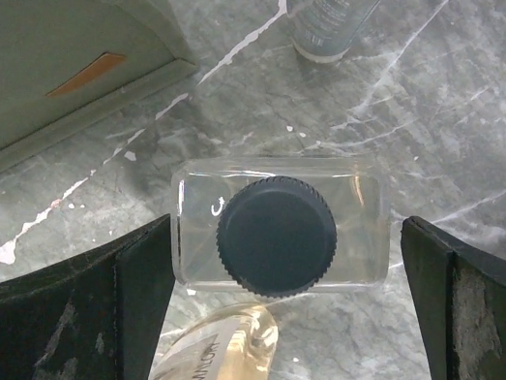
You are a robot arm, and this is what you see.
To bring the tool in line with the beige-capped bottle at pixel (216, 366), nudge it left.
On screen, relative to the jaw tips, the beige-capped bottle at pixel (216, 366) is lower.
